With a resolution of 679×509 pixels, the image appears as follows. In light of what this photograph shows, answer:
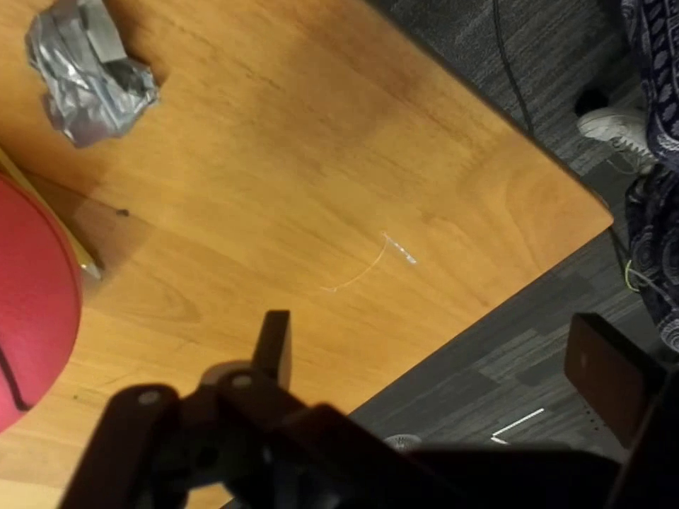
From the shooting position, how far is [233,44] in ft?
0.676

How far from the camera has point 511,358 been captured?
1.837 m

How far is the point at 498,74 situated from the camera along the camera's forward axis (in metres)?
1.180

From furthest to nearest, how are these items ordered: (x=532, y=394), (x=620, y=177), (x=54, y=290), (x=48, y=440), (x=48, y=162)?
(x=532, y=394), (x=620, y=177), (x=48, y=440), (x=48, y=162), (x=54, y=290)

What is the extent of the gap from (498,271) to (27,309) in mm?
248

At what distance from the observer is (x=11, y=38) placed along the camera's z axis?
19.2cm

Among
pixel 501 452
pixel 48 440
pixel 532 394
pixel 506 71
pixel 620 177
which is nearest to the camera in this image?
pixel 501 452

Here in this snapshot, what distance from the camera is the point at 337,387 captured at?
37.8 cm

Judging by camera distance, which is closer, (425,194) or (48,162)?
(48,162)

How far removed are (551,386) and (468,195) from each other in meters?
1.960

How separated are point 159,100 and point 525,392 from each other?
205.0 cm

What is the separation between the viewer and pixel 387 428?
2.079 metres

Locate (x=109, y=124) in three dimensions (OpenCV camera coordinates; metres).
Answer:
(-0.087, -0.049, 0.196)

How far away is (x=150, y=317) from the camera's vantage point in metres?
0.303

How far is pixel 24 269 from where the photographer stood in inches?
7.40

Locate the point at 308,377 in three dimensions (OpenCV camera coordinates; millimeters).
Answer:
(-22, 86, 364)

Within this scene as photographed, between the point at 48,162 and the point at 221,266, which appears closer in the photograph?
the point at 48,162

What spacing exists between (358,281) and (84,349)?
172 millimetres

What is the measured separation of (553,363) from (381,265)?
1807 mm

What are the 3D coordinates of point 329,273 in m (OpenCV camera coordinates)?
(-0.006, 0.011, 0.300)

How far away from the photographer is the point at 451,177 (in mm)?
265

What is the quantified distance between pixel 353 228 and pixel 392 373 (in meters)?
0.145

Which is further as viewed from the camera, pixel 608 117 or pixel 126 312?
pixel 608 117
